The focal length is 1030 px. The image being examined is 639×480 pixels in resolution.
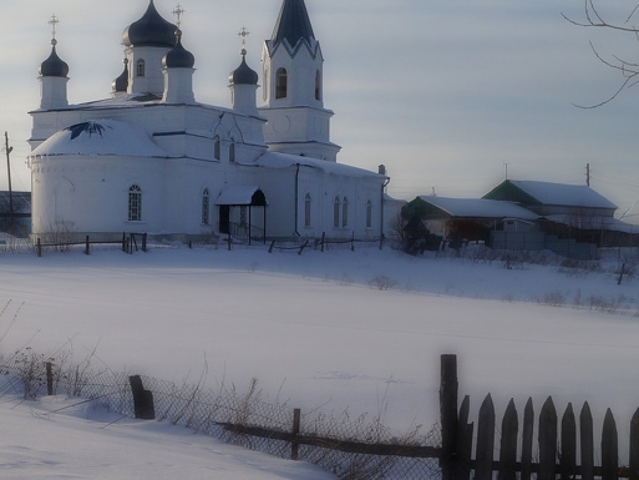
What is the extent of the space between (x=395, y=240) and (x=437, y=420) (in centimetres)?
5228

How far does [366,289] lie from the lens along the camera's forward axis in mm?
32312

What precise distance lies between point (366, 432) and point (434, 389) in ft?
11.8

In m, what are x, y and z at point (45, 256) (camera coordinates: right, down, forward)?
(-11.08, 0.64, 40.73)

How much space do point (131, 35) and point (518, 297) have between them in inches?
1279

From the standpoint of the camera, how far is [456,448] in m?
7.42

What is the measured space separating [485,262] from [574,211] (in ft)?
125

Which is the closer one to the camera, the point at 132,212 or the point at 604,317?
the point at 604,317

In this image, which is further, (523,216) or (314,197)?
(523,216)

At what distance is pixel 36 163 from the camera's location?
49320 mm

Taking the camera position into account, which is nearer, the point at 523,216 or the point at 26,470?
the point at 26,470

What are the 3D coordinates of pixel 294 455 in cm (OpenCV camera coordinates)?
(-22, 181, 864)

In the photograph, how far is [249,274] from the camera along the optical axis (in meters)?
35.9

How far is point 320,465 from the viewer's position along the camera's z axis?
27.8ft

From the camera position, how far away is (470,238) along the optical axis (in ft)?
235

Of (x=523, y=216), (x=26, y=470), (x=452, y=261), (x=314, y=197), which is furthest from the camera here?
(x=523, y=216)

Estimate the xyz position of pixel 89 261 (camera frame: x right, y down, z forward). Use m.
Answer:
(-8.90, 0.81, 39.06)

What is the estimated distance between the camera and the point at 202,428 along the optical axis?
9.66 meters

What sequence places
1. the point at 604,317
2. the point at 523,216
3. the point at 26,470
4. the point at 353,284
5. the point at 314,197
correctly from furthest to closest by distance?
the point at 523,216 > the point at 314,197 > the point at 353,284 > the point at 604,317 > the point at 26,470

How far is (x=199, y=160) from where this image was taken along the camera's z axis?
170ft

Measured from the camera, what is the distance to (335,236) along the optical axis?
59943 mm

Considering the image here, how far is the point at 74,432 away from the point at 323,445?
203 cm

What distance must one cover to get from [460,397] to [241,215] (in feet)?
142
